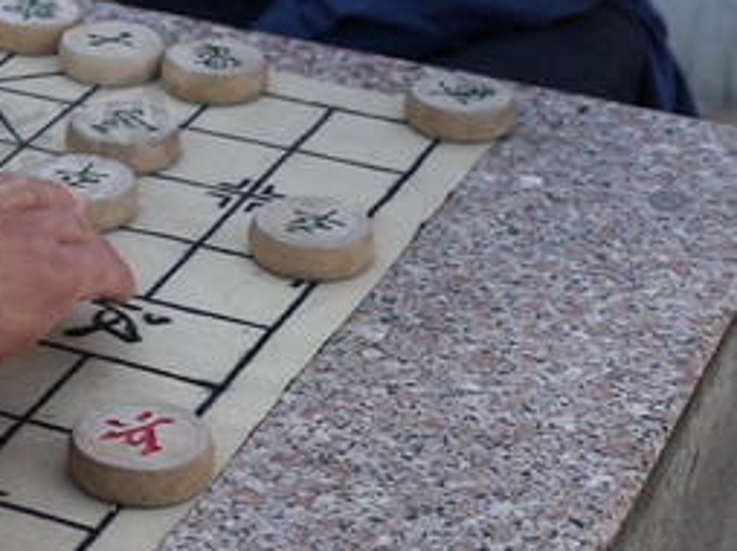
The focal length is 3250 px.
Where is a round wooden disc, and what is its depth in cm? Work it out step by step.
Position in the image: (140, 453)
Edges: (68, 450), (213, 456)
Span in pixels = sqrt((213 - 68)^2 + (456 - 450)^2) = 145 px
Real span: about 5.0 cm
Depth = focal length * real span / span in pixels = 3250 * 5.0 / 145 = 112.1 cm
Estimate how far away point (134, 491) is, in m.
1.114
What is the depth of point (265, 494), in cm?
112.3
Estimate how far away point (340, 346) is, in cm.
121.1
